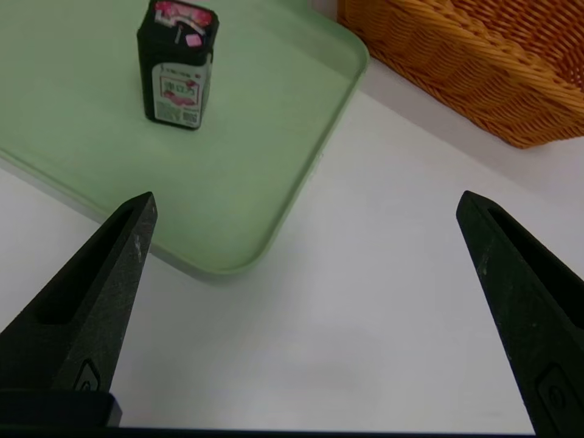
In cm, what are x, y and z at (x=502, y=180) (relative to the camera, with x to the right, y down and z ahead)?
(19.0, -3.4, 36.7)

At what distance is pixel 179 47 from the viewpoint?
0.222 m

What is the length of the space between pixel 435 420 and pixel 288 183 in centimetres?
19.2

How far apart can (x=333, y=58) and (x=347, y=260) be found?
19.2cm

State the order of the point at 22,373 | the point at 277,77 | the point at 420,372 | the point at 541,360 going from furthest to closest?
the point at 277,77
the point at 420,372
the point at 541,360
the point at 22,373

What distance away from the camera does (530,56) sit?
0.434m

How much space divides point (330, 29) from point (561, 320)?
357 mm

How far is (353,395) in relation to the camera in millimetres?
256

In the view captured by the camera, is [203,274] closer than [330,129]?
Yes

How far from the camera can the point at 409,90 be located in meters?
0.380

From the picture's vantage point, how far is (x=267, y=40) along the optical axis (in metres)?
0.352

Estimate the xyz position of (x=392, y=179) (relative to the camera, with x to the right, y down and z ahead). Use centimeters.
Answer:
(8.3, -3.3, 33.3)

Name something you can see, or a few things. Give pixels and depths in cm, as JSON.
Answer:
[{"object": "green tray", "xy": [257, 201], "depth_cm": 28.8}]

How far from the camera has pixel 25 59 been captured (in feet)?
0.923

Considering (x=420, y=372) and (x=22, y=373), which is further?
(x=420, y=372)

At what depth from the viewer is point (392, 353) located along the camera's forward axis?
27.5 cm

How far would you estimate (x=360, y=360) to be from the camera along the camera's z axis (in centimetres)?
26.7

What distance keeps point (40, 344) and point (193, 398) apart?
0.186 metres
